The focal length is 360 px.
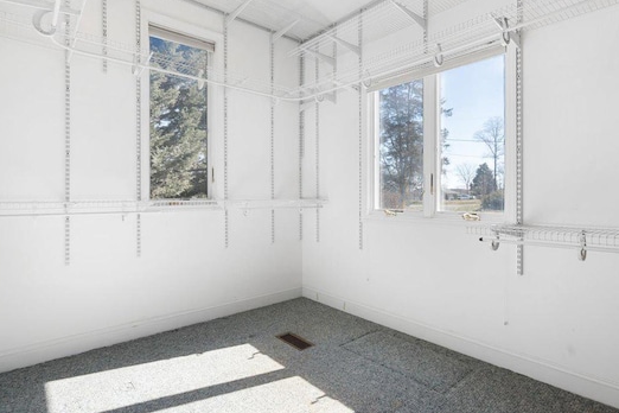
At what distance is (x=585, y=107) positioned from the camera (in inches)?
82.6

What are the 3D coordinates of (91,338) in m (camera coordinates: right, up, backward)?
(-1.69, -1.03, -3.00)

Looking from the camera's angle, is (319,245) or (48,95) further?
(319,245)

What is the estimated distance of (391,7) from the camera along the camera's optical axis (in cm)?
297

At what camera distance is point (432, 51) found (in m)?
2.81

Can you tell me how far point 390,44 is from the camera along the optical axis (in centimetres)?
323

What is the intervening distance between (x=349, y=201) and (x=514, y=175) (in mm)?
1651

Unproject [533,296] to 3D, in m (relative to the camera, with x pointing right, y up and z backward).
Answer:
(1.50, -0.60, -2.37)

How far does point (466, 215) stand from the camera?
274 centimetres

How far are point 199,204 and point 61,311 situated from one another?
51.6 inches

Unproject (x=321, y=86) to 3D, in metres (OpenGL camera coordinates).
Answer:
(0.14, 1.34, -3.96)

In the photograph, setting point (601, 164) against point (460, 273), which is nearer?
point (601, 164)

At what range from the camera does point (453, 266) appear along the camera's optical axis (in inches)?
112

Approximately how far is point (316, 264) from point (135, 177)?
6.78 feet

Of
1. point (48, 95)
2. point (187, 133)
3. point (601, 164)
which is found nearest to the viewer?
point (601, 164)

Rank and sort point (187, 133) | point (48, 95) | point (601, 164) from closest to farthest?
1. point (601, 164)
2. point (48, 95)
3. point (187, 133)

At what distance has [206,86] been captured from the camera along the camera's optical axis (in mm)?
3638

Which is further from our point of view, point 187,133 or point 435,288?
point 187,133

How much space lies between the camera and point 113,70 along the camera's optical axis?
303 centimetres

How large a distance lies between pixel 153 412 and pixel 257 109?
111 inches

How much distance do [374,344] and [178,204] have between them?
6.93ft

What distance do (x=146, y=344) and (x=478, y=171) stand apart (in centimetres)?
300

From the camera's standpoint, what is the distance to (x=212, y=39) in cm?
357
